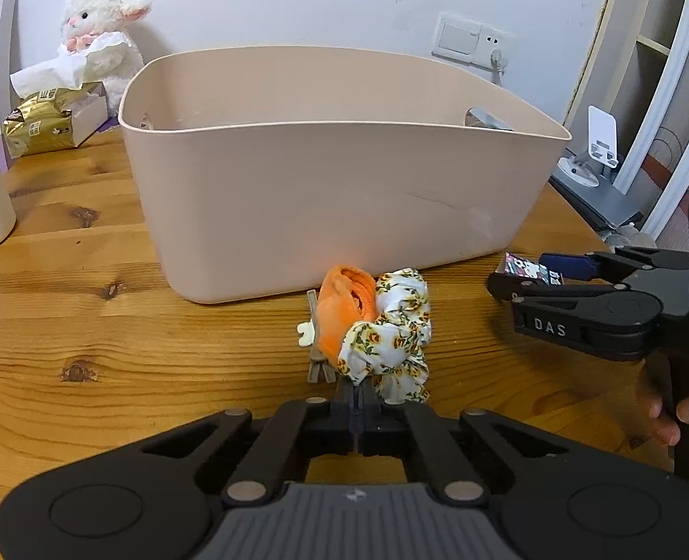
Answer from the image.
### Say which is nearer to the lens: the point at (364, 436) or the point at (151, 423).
The point at (364, 436)

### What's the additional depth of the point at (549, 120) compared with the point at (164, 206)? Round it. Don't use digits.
Nine centimetres

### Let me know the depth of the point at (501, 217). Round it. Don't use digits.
Twenty-three centimetres

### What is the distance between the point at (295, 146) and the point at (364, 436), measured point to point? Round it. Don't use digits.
Eleven centimetres

